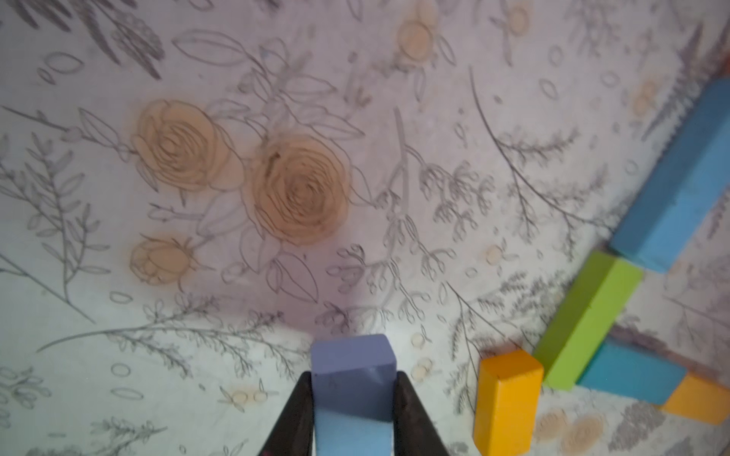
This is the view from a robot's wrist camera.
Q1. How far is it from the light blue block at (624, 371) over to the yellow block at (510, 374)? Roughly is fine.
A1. ~3 in

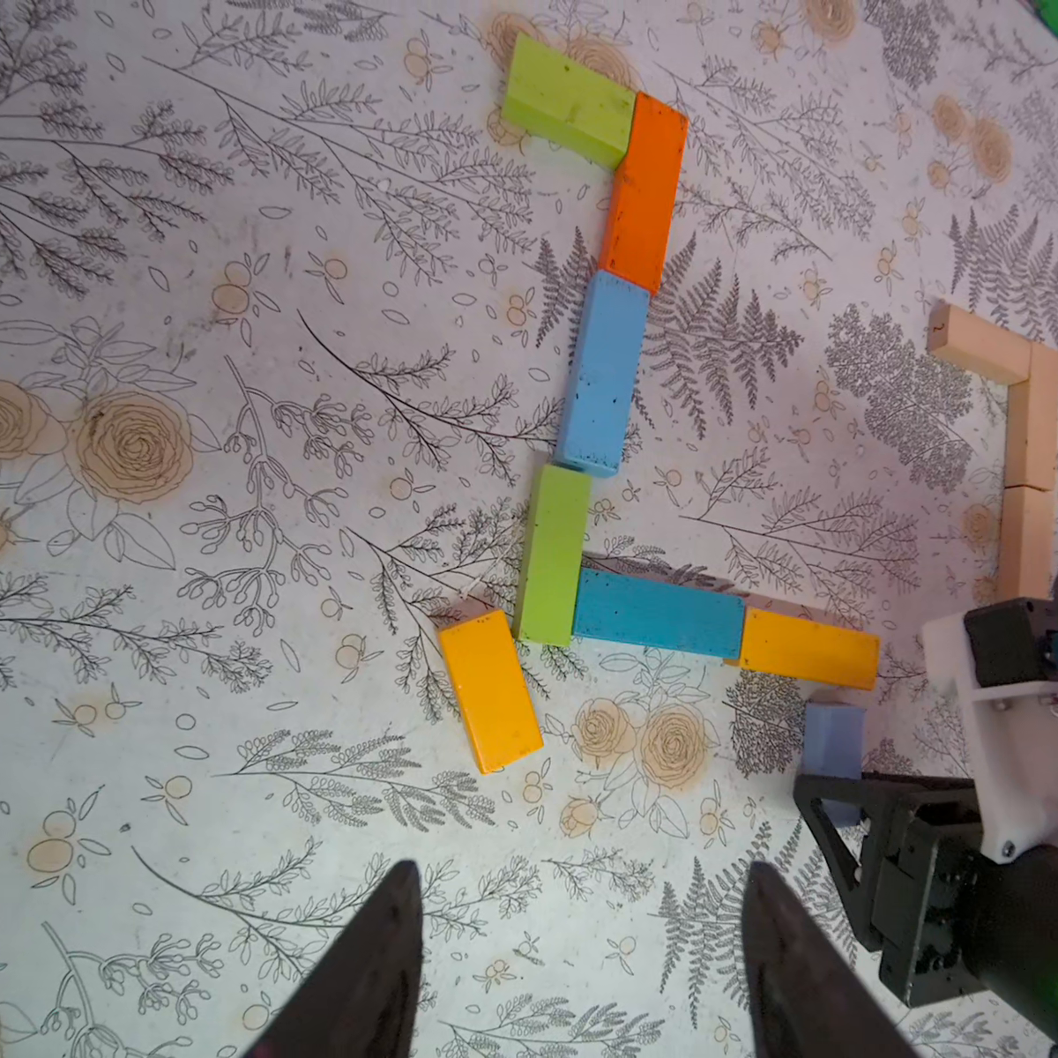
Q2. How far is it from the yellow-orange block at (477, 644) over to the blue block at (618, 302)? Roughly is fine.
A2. ~6 in

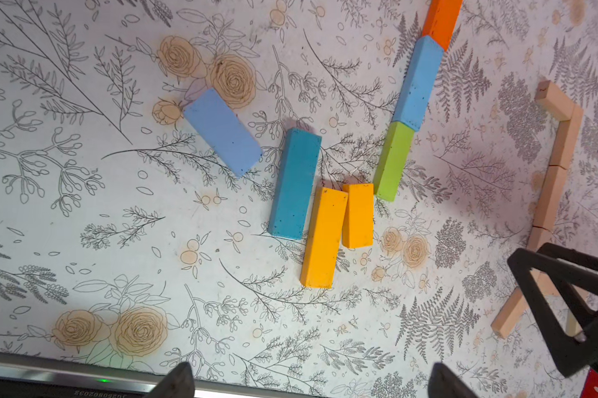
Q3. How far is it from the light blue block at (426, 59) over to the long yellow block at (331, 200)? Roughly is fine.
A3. ~7 in

